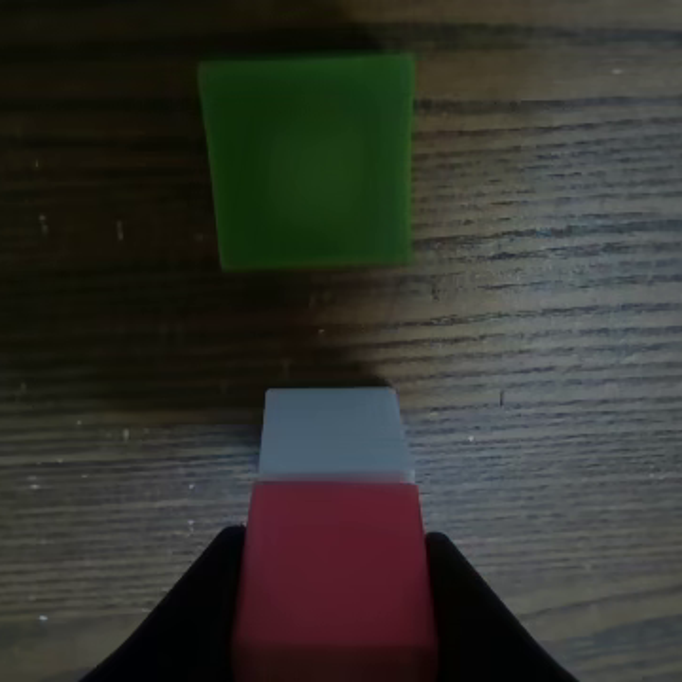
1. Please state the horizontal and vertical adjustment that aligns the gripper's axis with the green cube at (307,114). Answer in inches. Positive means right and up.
[-0.1, 2.6]
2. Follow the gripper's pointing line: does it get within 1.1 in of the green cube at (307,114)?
no
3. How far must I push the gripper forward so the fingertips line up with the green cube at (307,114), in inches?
0.3
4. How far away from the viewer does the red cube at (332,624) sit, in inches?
2.9
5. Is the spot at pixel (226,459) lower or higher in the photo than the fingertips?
higher
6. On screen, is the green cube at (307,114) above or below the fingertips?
above
